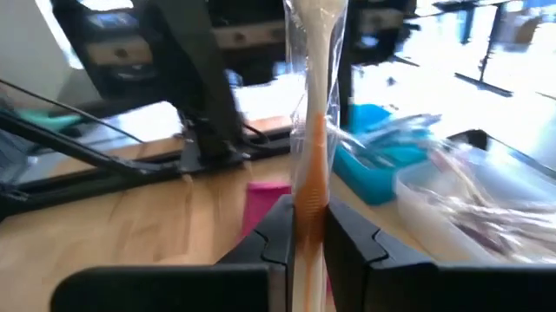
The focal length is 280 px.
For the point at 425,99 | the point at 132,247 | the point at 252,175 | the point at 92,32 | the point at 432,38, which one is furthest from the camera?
the point at 432,38

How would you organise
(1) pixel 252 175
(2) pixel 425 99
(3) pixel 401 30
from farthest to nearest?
(2) pixel 425 99
(1) pixel 252 175
(3) pixel 401 30

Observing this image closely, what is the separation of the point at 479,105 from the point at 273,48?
9.293 ft

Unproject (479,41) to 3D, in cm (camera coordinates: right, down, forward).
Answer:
(226.1, -132.6, 322.8)

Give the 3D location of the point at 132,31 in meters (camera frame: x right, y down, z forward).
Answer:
(-0.075, -0.062, 0.139)

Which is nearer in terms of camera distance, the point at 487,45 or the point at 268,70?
the point at 268,70

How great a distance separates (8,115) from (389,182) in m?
0.536

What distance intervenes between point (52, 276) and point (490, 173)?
549mm

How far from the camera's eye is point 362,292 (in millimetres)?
62

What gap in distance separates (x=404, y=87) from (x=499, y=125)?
3.569 ft

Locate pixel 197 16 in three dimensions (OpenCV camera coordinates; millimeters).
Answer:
(-39, -63, 127)

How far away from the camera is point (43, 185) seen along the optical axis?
49.7cm

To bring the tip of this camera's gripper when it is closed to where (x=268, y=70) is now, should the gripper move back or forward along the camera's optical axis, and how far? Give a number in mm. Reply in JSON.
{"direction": "forward", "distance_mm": 61}

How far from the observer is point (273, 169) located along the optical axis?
489mm

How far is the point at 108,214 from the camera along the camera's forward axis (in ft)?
1.442

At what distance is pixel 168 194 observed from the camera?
466 millimetres

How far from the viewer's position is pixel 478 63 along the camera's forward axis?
3.013m

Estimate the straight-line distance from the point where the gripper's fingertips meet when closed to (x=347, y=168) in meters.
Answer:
0.305

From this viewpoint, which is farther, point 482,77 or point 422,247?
point 482,77

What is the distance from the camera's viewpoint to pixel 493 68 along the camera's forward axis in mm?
2974

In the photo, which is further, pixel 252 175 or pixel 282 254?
pixel 252 175

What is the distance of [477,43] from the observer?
3.253m

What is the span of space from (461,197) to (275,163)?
290 mm

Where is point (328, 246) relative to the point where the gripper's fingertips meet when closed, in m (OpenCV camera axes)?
(0.003, 0.010, -0.022)

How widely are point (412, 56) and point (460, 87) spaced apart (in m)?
0.996

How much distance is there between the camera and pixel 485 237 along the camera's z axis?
26.0 cm

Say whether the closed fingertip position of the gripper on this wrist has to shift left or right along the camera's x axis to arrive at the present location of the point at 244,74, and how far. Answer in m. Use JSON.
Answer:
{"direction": "left", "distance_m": 0.033}
